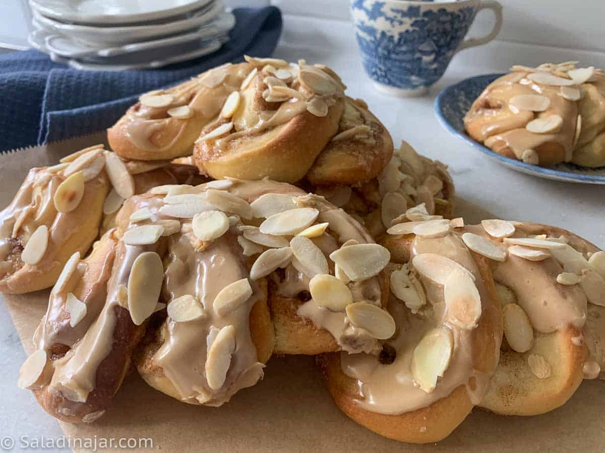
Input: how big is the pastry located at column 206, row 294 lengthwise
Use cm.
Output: 13.9
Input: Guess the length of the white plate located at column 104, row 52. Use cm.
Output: 13.1
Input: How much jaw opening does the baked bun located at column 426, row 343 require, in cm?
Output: 6.3
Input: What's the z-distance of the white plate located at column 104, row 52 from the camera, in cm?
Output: 56.7
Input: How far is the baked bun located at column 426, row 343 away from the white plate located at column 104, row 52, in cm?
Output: 36.6
